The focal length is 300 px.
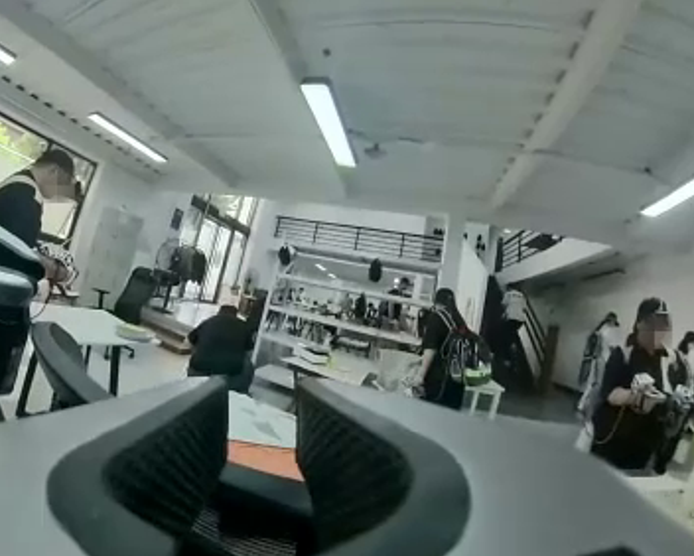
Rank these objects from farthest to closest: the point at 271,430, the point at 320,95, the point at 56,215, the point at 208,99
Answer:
the point at 56,215 > the point at 208,99 > the point at 320,95 > the point at 271,430

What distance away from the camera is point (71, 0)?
3.179 feet

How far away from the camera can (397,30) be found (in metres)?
1.523

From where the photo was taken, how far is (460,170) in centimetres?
327.6

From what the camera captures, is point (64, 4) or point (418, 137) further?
point (418, 137)

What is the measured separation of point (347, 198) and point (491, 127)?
2.173 metres

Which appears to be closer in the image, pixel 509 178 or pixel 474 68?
pixel 474 68

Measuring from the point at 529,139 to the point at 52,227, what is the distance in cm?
652.9

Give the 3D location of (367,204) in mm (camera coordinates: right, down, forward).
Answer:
(310, -1019, 4129)

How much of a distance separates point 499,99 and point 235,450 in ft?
8.736

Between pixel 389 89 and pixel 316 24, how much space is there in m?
0.805

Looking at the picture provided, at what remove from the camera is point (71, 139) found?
2.924 meters

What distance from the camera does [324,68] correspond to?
1920 millimetres

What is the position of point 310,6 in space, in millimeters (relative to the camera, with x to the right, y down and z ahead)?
(-124, -1620, 1363)

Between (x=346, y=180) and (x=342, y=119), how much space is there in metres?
1.794

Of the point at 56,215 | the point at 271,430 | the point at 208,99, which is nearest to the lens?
the point at 271,430

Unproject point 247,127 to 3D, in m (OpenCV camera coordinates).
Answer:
(-1.060, -1.693, 2.919)

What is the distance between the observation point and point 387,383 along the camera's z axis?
9.660ft

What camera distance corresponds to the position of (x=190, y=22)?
4.662 feet

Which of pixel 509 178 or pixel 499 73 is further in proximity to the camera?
pixel 509 178

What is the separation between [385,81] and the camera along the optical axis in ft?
6.662

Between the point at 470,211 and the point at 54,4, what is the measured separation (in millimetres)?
4866

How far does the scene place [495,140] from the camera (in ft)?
8.476
